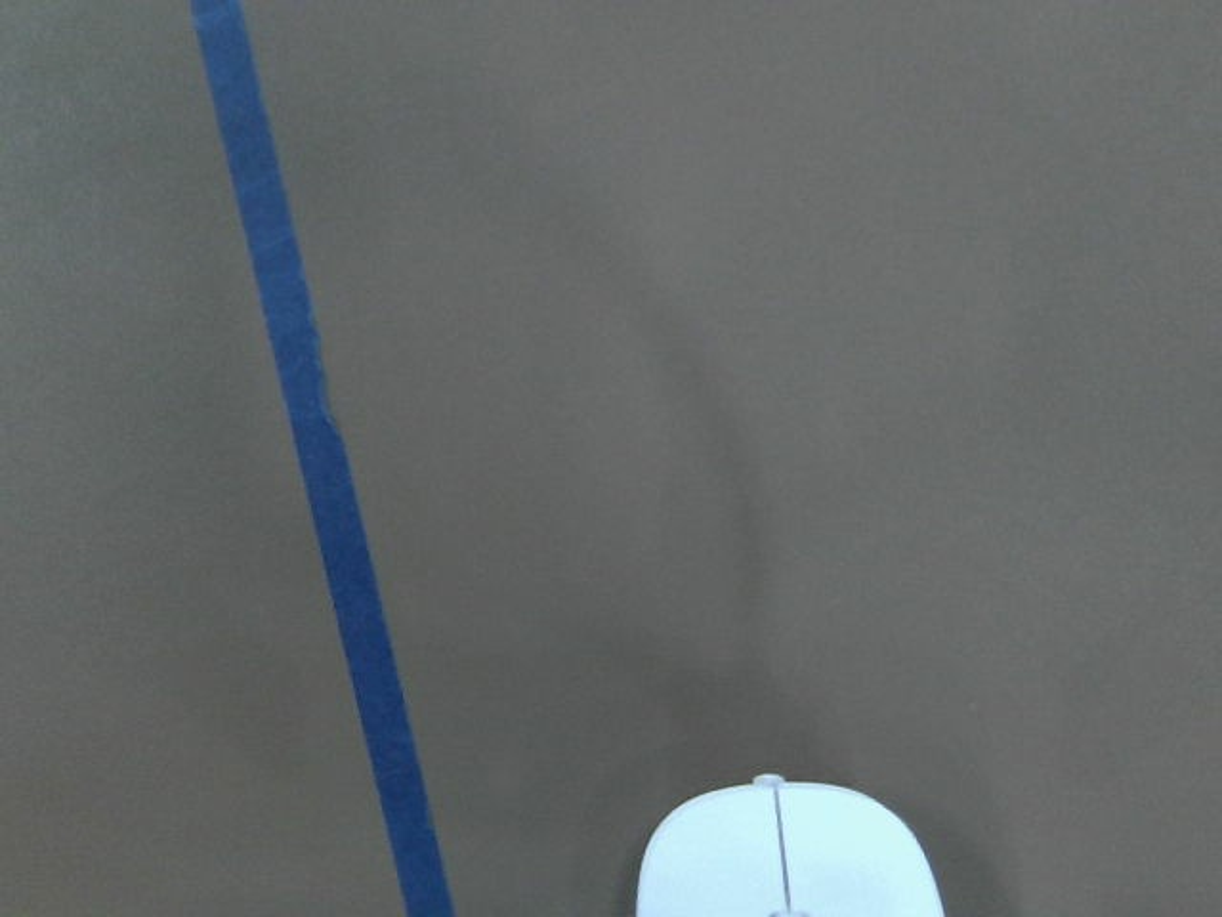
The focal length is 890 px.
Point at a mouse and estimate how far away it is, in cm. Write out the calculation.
Location: (770, 845)
Opposite edges: (648, 845), (919, 845)
Apparent span = 919 - 648 = 271 px
True span ≈ 4.8 cm
Depth = focal length * true span / apparent span = 890 * 4.8 / 271 = 15.8 cm
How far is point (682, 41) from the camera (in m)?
0.170
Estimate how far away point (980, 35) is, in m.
0.166
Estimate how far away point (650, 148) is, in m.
0.173
